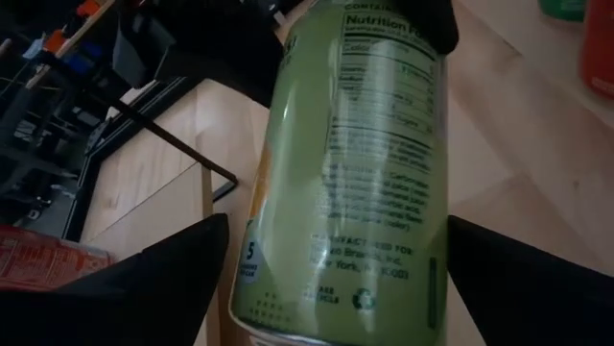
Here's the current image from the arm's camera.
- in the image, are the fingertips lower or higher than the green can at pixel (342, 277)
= higher
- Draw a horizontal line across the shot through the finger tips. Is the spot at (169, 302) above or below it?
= below
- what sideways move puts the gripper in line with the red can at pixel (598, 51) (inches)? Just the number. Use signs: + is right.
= 5.2
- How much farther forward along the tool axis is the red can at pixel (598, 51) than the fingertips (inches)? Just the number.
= 2.7
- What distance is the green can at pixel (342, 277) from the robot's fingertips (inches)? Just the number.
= 1.3
